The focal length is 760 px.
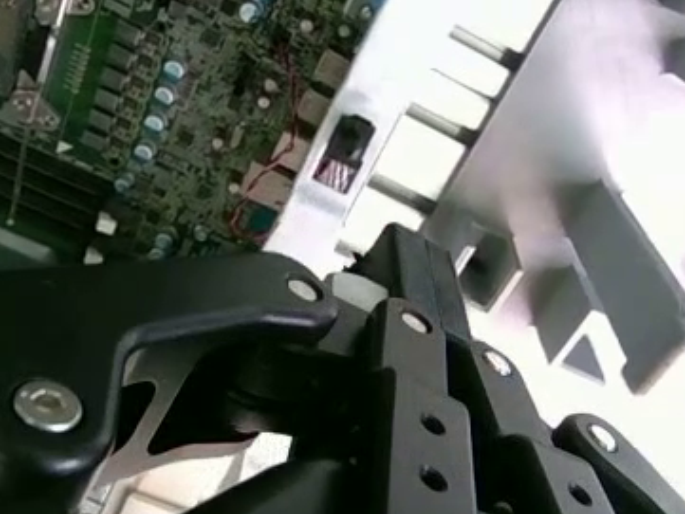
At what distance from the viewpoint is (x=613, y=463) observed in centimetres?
10.7

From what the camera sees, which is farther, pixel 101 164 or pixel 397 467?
pixel 101 164

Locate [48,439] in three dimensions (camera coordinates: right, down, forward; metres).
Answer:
(-0.027, 0.017, 0.069)

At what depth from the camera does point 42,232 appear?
0.37 metres

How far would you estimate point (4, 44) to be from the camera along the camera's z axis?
1.081 feet

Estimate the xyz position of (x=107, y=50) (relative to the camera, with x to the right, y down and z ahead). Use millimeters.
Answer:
(-101, -88, 330)

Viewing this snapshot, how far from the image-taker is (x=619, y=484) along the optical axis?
0.346ft

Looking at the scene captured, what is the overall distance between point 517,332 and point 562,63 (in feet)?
0.47

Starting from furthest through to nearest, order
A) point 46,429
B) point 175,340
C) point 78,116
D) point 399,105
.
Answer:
point 78,116
point 399,105
point 175,340
point 46,429

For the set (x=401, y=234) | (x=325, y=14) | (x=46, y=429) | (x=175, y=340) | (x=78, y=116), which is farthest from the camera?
(x=78, y=116)

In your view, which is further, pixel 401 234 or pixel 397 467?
pixel 401 234

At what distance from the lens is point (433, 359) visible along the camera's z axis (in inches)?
4.42

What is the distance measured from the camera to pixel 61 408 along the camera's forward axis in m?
0.07

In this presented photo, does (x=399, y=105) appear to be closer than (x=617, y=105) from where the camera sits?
Yes

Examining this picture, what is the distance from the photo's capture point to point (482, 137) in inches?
14.09

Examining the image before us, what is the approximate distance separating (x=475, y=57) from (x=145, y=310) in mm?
284

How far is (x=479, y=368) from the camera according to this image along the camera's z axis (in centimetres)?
12.0

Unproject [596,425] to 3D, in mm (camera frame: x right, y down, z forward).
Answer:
(40, 27, 118)

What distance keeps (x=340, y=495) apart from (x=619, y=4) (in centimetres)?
30.5

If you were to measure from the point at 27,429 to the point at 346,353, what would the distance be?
5.2 centimetres

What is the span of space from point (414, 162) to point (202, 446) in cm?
27.9

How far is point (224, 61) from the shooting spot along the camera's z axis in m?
0.33

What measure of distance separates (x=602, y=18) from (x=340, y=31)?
0.375ft
